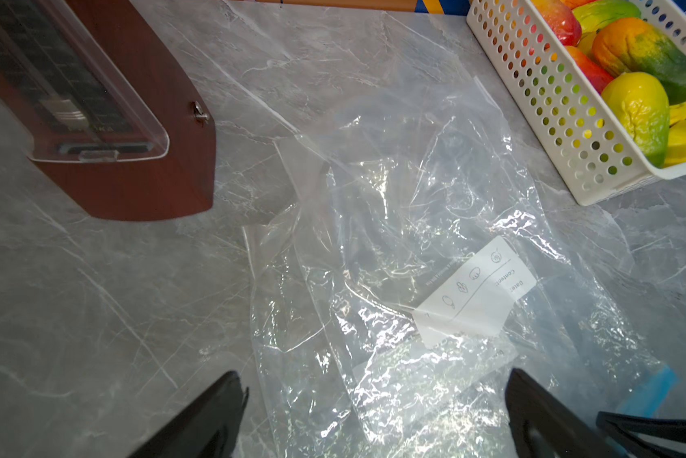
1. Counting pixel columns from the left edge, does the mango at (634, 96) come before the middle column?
no
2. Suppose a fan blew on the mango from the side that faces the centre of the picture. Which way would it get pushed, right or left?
right
